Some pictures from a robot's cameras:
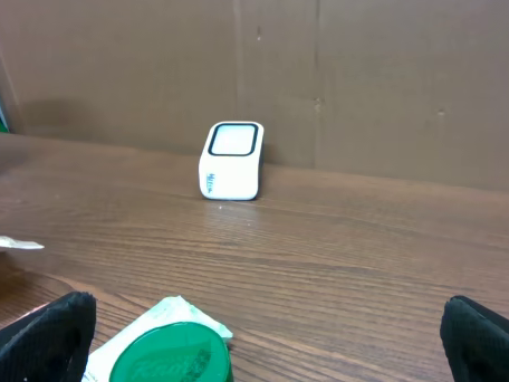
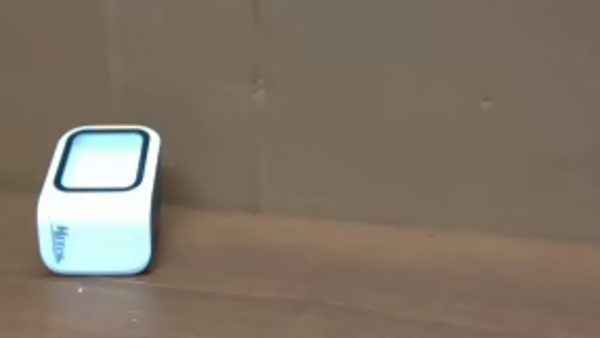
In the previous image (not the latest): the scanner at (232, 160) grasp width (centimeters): 9
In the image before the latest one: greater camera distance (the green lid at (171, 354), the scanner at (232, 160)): scanner
